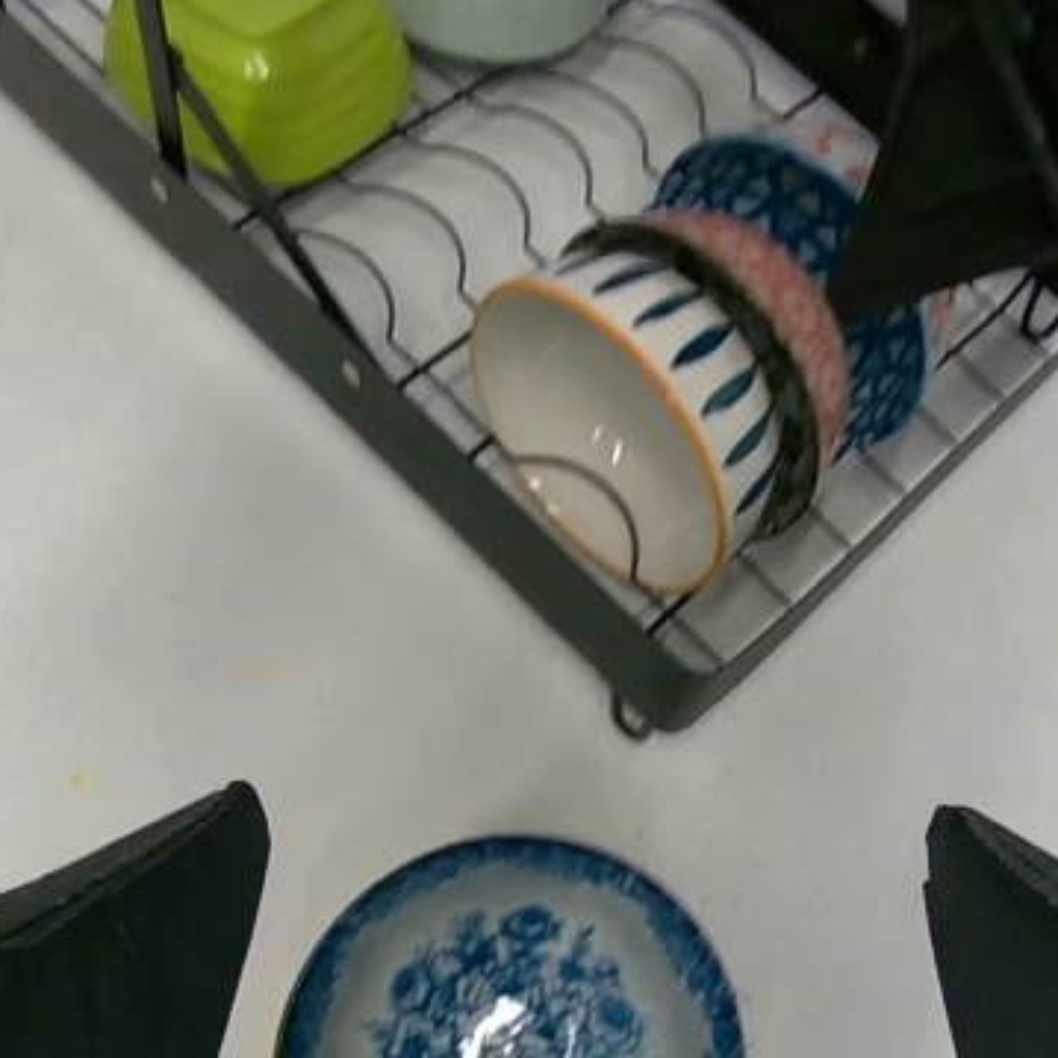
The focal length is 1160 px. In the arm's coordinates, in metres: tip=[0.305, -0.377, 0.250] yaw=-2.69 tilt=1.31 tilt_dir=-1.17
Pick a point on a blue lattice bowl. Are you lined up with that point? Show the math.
Blue lattice bowl: pixel (508, 1047)
Going straight down, the gripper lands at: (484, 1039)
Gap right in the image ≈ 0.008 m
Gap up in the image ≈ -0.003 m
Image right, in the arm's axes = (cos(yaw), sin(yaw)) = (cos(-2.69), sin(-2.69)) = (-0.900, -0.436)
Image up, in the arm's axes = (-sin(yaw), cos(yaw)) = (0.436, -0.900)
Move = gap right × image right + gap up × image up = 0.008 × (-0.900, -0.436) + (-0.003) × (0.436, -0.900) = (-0.009, -0.001) m
Target = tip + move = (0.305, -0.377) + (-0.009, -0.001) = (0.296, -0.378) m
Distance to move = √((-0.009)² + (-0.001)²) = 0.009 m
Lined up (within 0.02 m)? 0.009 < 0.02, so yes
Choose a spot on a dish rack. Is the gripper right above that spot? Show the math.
Dish rack: pixel (358, 269)
Going straight down, the gripper lands at: (484, 1039)
Gap right in the image ≈ -0.066 m
Gap up in the image ≈ 0.279 m
Image right, in the arm's axes = (cos(yaw), sin(yaw)) = (cos(-2.69), sin(-2.69)) = (-0.900, -0.436)
Image up, in the arm's axes = (-sin(yaw), cos(yaw)) = (0.436, -0.900)
Move = gap right × image right + gap up × image up = -0.066 × (-0.900, -0.436) + 0.279 × (0.436, -0.900) = (0.181, -0.222) m
Target = tip + move = (0.305, -0.377) + (0.181, -0.222) = (0.486, -0.599) m
Distance to move = √(0.181² + (-0.222)²) = 0.286 m
Lined up (within 0.02 m)? 0.286 ≥ 0.02, so no
